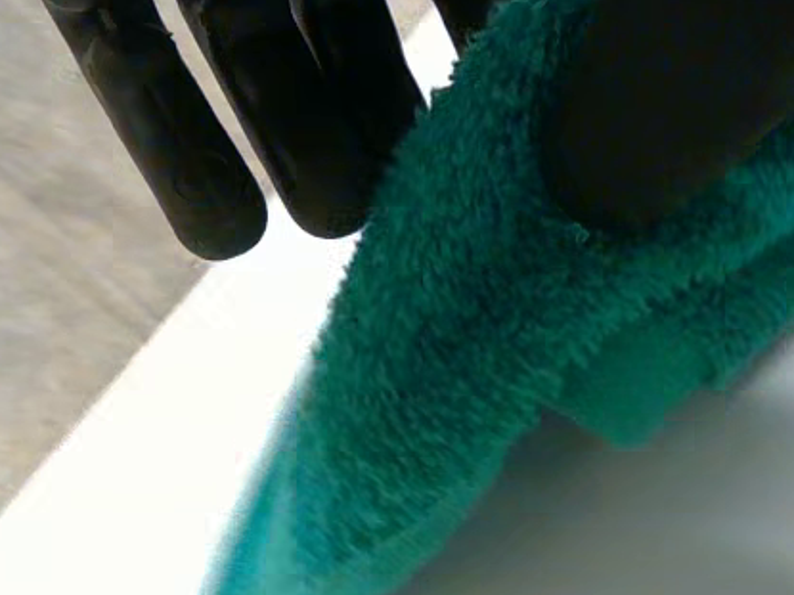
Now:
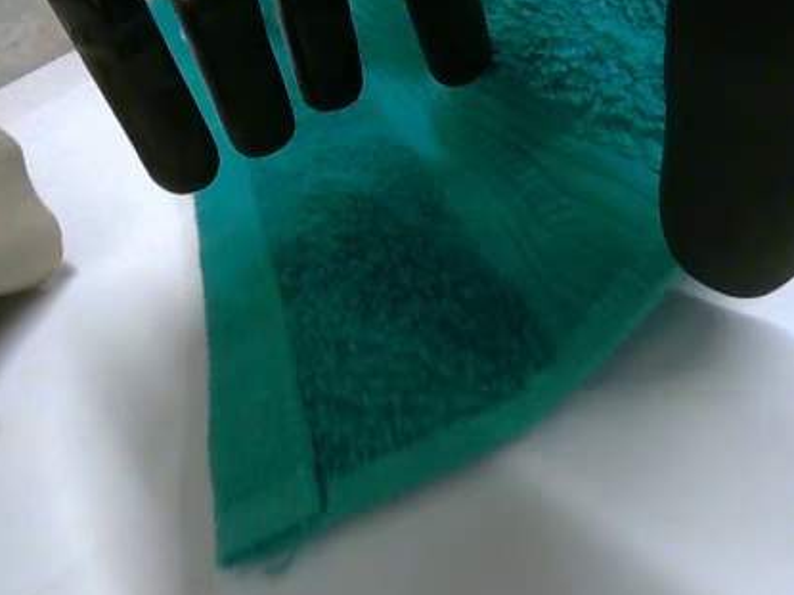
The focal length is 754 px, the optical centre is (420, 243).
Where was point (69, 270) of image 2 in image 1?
out of view
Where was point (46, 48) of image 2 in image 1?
[26, 460]
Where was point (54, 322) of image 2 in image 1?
out of view
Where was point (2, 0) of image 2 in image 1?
out of view
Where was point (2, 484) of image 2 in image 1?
out of view
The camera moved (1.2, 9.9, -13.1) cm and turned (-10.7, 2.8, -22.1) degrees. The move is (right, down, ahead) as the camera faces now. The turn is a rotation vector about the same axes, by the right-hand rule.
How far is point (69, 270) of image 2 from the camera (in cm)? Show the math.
In image 1: out of view, so can't triangulate
Depth by eye ≈ 35.8 cm
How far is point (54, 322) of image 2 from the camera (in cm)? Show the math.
In image 1: out of view, so can't triangulate
Depth by eye ≈ 33.4 cm
